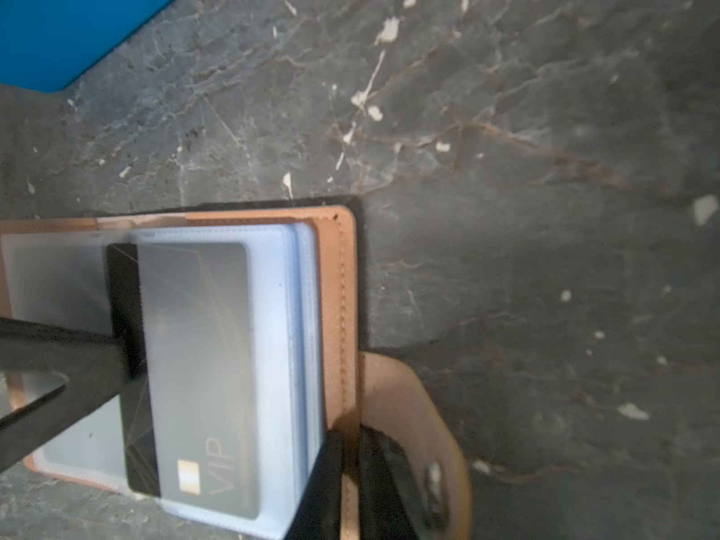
To come in line with the gripper, the black VIP credit card at (124, 304) has to travel across the image to the right.
To place the snap strap at (409, 402) at the black VIP credit card at (124, 304), the robot would have to move it horizontally to the left in the image.
Sliding the black VIP credit card at (124, 304) over to the snap strap at (409, 402) would move it in the image in this vertical direction: down.
